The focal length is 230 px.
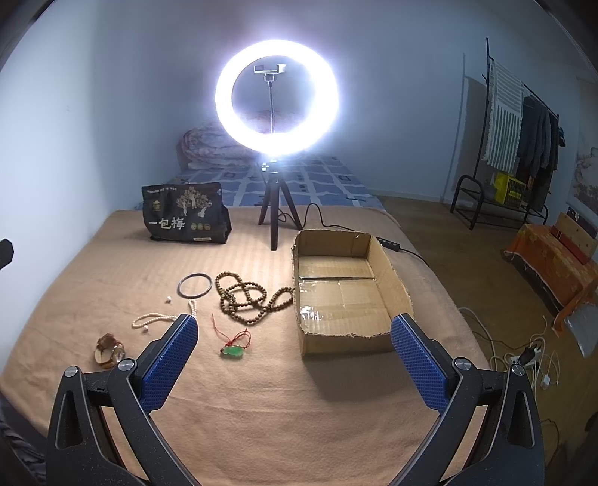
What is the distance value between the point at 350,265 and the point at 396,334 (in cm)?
38.4

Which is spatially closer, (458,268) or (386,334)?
(386,334)

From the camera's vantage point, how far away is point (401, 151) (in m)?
1.665

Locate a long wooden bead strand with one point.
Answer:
(248,297)

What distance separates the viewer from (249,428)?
21.0 cm

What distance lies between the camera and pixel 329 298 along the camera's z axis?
1.308 feet

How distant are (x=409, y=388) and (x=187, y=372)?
1.028ft

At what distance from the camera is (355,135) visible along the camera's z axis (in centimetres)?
160.0

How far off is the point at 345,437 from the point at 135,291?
0.446 metres

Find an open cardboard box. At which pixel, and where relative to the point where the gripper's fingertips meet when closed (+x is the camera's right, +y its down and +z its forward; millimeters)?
(347, 295), offset (95, 48, 275)

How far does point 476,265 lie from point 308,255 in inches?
47.25

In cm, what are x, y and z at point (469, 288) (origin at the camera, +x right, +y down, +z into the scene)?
(87.8, 20.0, 89.7)

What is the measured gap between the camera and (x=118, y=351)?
0.264 metres

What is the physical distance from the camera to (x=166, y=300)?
374mm

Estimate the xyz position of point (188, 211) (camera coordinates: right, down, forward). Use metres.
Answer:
(-0.259, -0.091, 0.513)

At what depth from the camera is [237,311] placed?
0.370m

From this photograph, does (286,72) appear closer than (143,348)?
No

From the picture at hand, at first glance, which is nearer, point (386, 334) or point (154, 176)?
point (386, 334)

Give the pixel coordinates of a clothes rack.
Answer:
(524, 142)

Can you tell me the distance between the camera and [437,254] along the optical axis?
114.2cm
